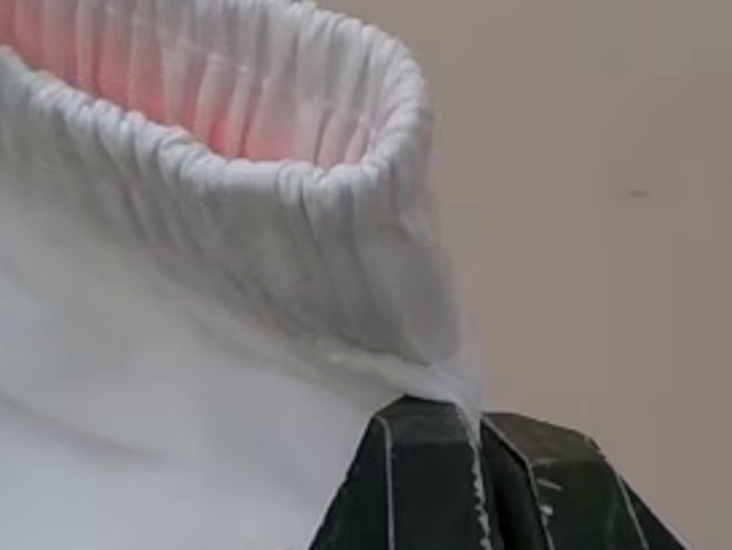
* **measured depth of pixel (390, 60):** 8.4 centimetres
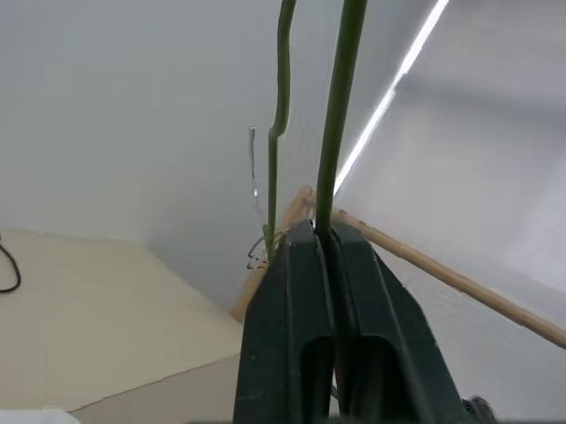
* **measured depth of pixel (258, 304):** 6.8 centimetres
